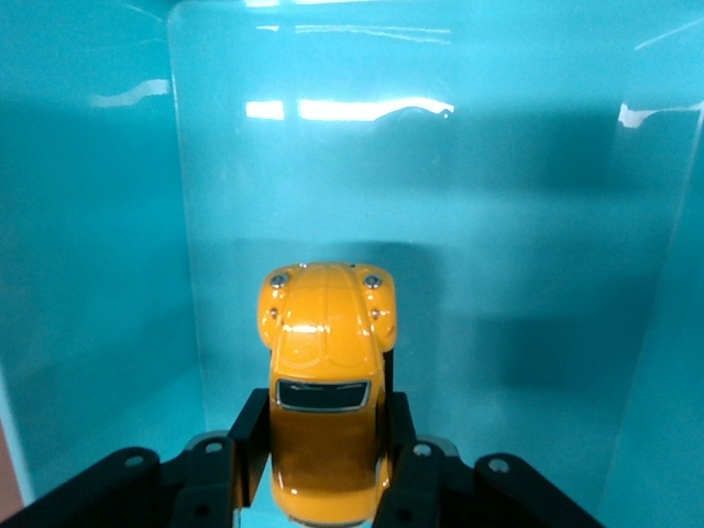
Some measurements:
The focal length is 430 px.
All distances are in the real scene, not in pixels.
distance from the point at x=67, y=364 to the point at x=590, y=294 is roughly 212 millimeters
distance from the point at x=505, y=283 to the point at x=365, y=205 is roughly 73 millimeters
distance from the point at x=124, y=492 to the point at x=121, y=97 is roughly 142 millimeters
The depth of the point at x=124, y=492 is 99 millimeters.
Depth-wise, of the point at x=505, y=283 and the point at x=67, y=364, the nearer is the point at x=67, y=364.
